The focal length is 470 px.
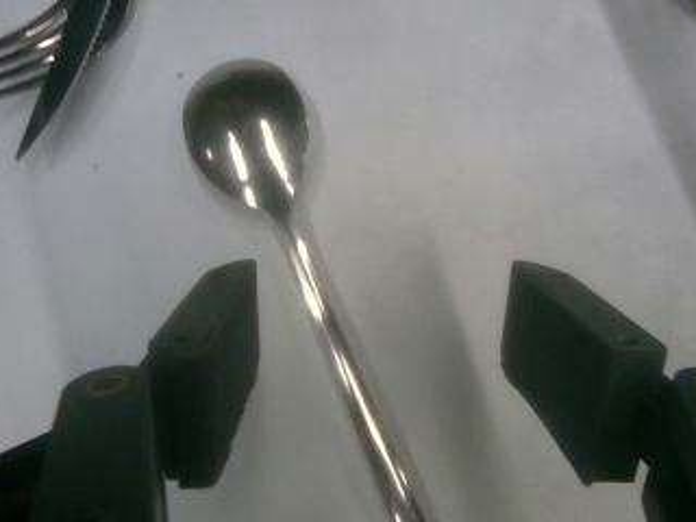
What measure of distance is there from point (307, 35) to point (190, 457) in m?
0.128

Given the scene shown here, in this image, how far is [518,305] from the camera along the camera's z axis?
9.5cm

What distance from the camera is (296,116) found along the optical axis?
0.144 meters

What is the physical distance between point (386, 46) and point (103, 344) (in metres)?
0.125

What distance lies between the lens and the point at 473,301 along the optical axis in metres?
0.138

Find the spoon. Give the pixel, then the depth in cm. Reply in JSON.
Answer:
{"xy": [253, 135], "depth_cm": 14.3}

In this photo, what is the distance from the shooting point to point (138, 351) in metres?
0.139

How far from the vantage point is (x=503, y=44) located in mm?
146

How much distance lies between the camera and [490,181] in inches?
5.57

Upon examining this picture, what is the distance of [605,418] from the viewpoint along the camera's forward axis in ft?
0.229

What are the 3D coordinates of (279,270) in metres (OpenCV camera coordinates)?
(-0.020, 0.003, 0.140)

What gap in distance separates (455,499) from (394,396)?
33mm

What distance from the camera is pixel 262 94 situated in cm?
14.4

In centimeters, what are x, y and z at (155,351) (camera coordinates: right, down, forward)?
(-2.8, 1.3, 6.8)

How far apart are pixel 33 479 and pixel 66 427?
1.1 cm
